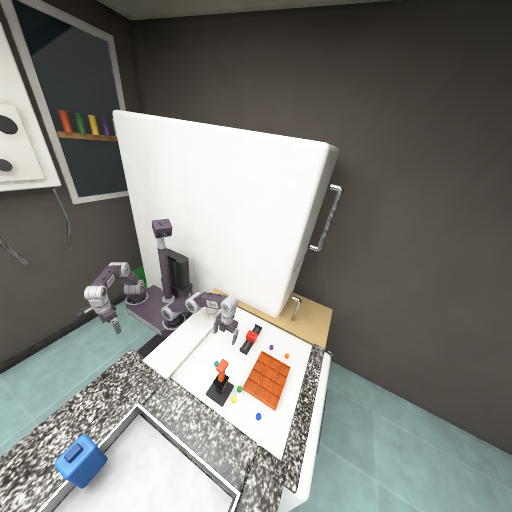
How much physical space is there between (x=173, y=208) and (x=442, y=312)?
2.093 meters

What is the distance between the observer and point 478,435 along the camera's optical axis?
164.0 centimetres

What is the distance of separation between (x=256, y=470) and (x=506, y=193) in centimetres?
177.1

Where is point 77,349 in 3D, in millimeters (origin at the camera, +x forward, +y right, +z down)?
(1782, -1688, 884)

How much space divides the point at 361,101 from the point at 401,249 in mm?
977

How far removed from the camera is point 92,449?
581 millimetres

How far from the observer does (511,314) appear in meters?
1.200

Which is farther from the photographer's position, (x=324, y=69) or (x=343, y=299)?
(x=343, y=299)

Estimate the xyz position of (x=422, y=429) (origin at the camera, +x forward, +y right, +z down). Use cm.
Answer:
(164.3, 145.2, 151.3)

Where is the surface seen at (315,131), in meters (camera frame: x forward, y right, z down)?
(1.268, 0.401, -0.838)

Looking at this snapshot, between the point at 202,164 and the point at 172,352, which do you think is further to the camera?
the point at 202,164

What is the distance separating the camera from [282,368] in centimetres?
104.9

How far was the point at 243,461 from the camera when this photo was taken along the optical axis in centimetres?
71.5

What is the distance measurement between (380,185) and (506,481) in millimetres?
2449

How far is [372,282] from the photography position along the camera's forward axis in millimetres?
1510

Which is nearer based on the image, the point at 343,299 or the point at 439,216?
the point at 439,216

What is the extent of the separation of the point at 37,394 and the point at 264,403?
186.9cm

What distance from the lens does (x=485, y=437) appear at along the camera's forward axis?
5.310 ft

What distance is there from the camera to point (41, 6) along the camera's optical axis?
3.711ft

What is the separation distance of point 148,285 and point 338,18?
96.99 inches

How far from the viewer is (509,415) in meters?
1.457

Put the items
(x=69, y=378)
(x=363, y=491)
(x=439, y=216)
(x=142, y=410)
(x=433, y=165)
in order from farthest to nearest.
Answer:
(x=69, y=378), (x=363, y=491), (x=439, y=216), (x=433, y=165), (x=142, y=410)

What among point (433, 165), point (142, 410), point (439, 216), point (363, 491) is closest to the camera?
point (142, 410)
